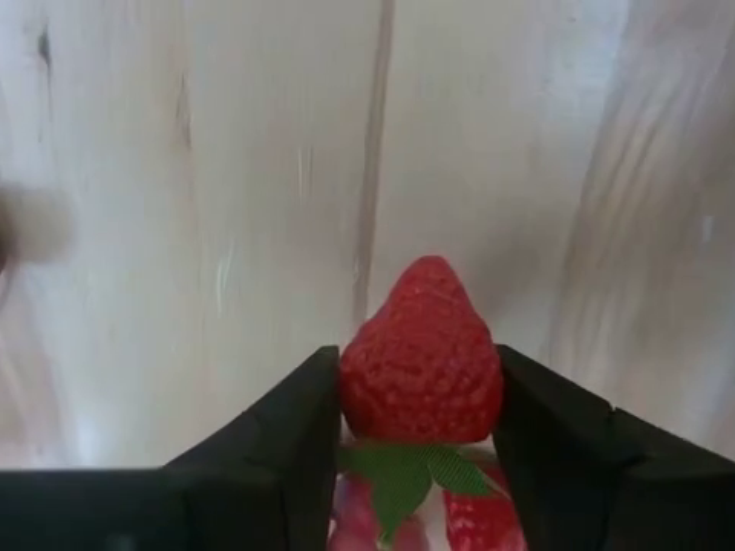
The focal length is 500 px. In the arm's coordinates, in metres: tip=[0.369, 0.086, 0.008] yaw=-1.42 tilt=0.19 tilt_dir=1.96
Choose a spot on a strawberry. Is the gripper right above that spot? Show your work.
Strawberry: pixel (420, 360)
Where the gripper would land: (413, 363)
Gap right in the image: about 0.003 m
Gap up in the image: about 0.015 m
Image right, in the arm's axes = (cos(yaw), sin(yaw)) = (cos(-1.42), sin(-1.42)) = (0.150, -0.989)
Image up, in the arm's axes = (-sin(yaw), cos(yaw)) = (0.989, 0.150)
Move = gap right * image right + gap up * image up = 0.003 * (0.150, -0.989) + 0.015 * (0.989, 0.150) = (0.015, -0.001) m
New position = tip + move = (0.369, 0.086) + (0.015, -0.001) = (0.384, 0.085) m
Distance to move = sqrt(0.015^2 + (-0.001)^2) = 0.015 m
Lined up (within 0.02 m)? 0.015 < 0.02, so yes
